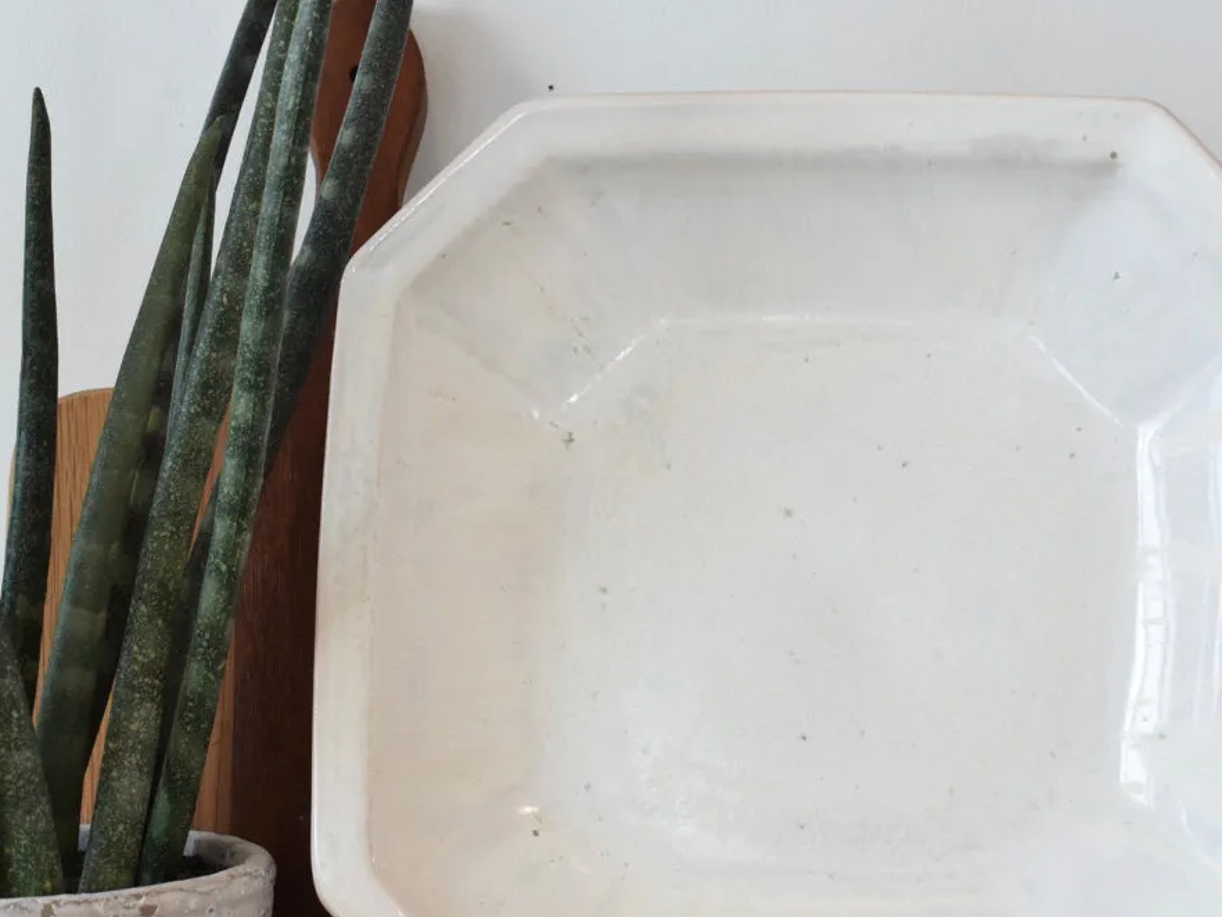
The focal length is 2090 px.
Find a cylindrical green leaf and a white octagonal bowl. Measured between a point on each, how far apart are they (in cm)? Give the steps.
Cylindrical green leaf: at (112, 507), depth ≈ 58.0 cm
White octagonal bowl: at (826, 592), depth ≈ 63.6 cm
Difference in the image plane ≈ 20.4 cm
Depth difference = 63.6 - 58.0 = 5.6 cm
Total distance = √(difference in the image plane² + depth difference²) = √(20.4² + 5.6²) = 21.2 cm
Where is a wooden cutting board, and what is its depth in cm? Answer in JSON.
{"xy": [262, 773], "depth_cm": 65.0}
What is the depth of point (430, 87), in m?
0.704
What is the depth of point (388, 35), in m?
0.595
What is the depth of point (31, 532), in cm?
59.3
